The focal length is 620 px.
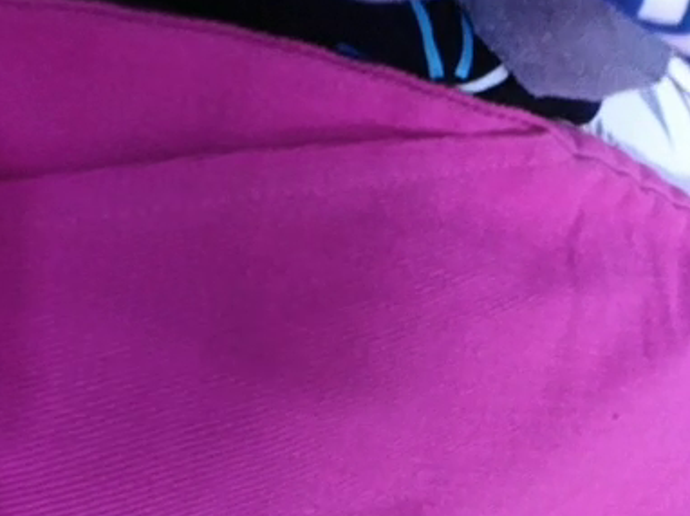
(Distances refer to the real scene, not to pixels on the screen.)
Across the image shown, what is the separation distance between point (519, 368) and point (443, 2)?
0.086 meters

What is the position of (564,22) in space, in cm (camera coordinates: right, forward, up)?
(4.1, 10.5, 4.4)

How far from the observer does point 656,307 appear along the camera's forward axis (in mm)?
170

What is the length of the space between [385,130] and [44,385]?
0.086 meters

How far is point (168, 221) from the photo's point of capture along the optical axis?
113 mm

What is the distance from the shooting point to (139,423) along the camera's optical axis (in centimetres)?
10.9

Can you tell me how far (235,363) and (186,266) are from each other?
21mm

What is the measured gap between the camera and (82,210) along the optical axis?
106 millimetres

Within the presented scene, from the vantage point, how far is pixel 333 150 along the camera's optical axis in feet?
0.409

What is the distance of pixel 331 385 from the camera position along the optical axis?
0.124 metres

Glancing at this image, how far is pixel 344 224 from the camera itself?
5.00 inches

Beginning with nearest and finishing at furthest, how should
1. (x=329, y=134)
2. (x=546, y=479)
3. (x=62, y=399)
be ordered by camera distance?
1. (x=62, y=399)
2. (x=329, y=134)
3. (x=546, y=479)

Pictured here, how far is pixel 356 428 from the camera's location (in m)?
0.125

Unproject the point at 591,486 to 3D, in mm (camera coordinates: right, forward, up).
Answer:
(75, 165, -66)

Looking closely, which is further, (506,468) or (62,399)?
(506,468)

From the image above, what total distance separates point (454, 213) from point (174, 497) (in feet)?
0.280

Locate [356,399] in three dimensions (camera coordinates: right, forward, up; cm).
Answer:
(0.3, 12.6, -2.9)

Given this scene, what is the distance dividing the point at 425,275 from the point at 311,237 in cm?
2.8

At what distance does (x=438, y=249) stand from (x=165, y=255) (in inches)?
2.33

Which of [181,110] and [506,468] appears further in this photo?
[506,468]

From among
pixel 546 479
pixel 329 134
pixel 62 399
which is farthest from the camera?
pixel 546 479

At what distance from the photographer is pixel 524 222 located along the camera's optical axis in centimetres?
14.8

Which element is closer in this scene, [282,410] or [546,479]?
[282,410]
